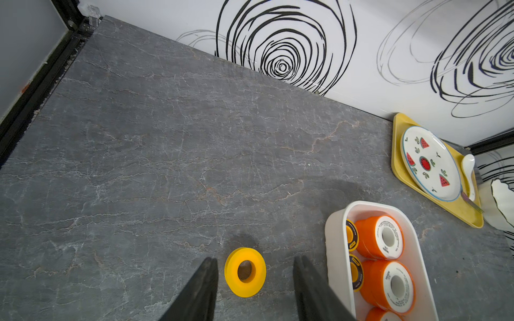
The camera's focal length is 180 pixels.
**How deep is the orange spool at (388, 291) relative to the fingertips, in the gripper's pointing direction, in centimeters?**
10.5

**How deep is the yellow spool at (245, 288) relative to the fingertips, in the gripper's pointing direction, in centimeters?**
8.5

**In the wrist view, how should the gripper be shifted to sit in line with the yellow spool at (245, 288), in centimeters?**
left by 1.4 and down by 16.8

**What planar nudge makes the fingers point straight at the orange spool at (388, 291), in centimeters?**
right by 21.2 and down by 21.2

